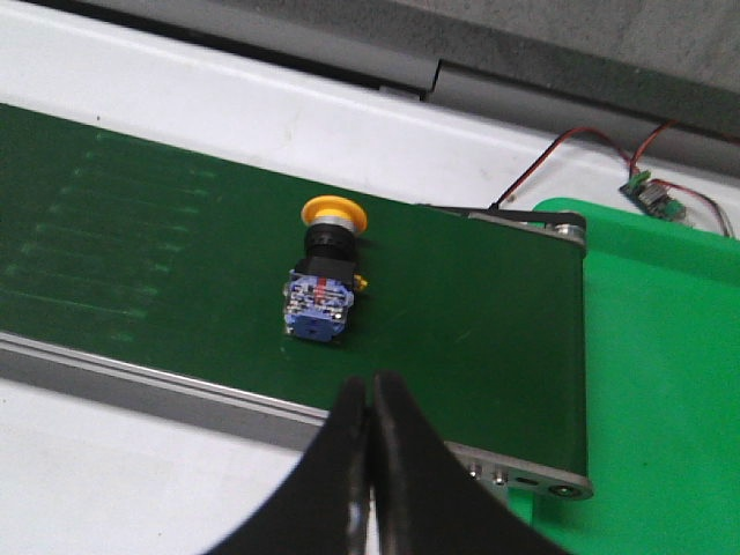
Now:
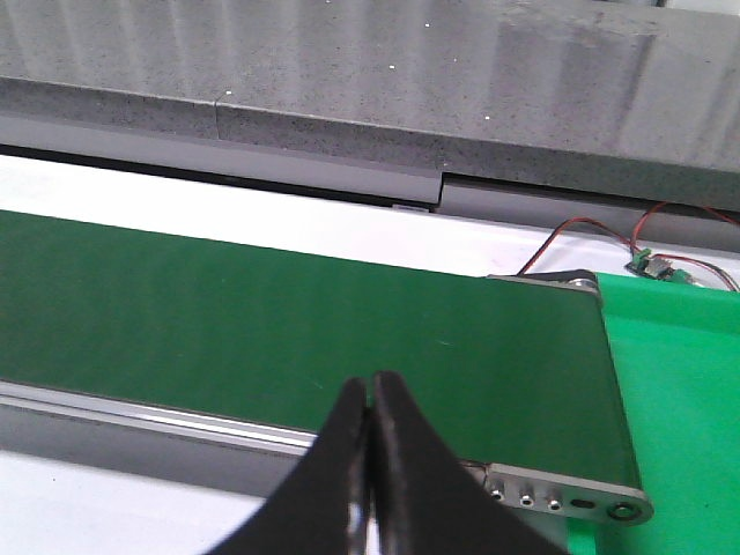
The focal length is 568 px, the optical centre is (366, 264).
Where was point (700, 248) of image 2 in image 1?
[703, 170]
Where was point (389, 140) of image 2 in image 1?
[381, 14]
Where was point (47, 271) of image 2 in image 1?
out of view
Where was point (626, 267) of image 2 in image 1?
[620, 190]
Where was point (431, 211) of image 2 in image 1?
[423, 98]
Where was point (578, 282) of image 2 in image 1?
[566, 229]
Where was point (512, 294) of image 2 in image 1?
[495, 238]
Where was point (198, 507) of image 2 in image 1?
[150, 436]
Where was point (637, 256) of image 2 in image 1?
[635, 178]
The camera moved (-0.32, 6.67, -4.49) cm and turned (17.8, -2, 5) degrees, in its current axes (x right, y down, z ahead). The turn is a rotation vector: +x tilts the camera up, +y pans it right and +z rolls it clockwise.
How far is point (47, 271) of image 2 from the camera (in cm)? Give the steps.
In image 1: out of view, so can't triangulate
Depth ~ 38.3 cm
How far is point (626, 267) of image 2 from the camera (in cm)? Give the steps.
In image 1: (620, 190)
Lens distortion: small
Corrected for the turn = (620, 190) rotated by (-17.8, 2, -5) degrees = (645, 345)
Disparity in y = 345 - 267 = 78 px
Pixels from centre = 345 - 264 = 81 px
Depth = (focal length * move down - pixels from centre * move ahead) / disparity = (568 * 6.67 - 81 * (-4.49)) / 78 = (3788.56 - (-363.69)) / 78 = 4152.25 / 78 = 53.2 cm
